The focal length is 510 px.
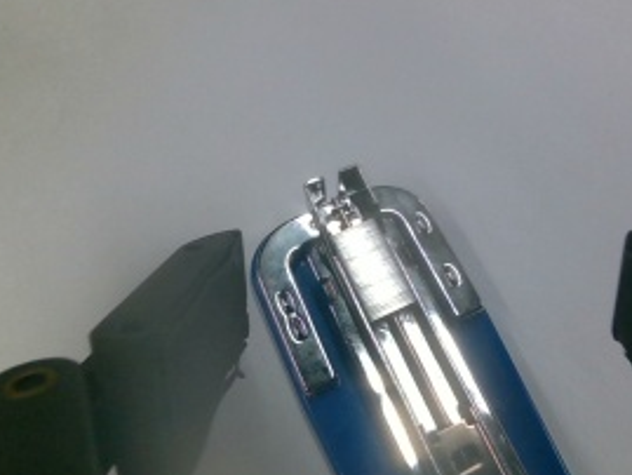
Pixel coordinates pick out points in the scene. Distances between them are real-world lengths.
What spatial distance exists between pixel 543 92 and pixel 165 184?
138 millimetres

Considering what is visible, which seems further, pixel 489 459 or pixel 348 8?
pixel 348 8

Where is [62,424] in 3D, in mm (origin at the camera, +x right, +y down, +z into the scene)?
(-27, 20, 60)

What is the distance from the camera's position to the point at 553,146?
170 millimetres

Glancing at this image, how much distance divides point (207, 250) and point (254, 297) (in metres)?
0.067

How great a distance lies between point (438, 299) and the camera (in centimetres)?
13.7

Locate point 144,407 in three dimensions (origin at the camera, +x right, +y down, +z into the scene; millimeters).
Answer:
(-21, 22, 68)

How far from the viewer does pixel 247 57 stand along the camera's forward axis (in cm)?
19.4

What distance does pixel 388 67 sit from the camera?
18.8 cm

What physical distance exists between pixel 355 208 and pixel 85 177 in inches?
3.96

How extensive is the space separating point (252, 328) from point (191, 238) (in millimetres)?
35

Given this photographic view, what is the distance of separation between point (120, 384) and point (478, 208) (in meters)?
0.126

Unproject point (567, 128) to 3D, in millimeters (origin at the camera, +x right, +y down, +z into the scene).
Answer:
(90, -39, 172)

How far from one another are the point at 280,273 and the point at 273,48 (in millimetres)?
97

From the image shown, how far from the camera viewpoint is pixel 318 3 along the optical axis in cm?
20.3

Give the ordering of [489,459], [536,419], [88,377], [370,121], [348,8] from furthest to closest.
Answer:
[348,8] → [370,121] → [536,419] → [489,459] → [88,377]

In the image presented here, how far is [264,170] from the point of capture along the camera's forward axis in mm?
174

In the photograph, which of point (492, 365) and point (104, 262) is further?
point (104, 262)

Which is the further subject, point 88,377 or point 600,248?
point 600,248

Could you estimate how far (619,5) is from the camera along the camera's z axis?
193 mm

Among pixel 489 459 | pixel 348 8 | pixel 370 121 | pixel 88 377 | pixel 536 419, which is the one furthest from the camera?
pixel 348 8

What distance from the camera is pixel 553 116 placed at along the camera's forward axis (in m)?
0.175

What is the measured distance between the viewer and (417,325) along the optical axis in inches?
4.65
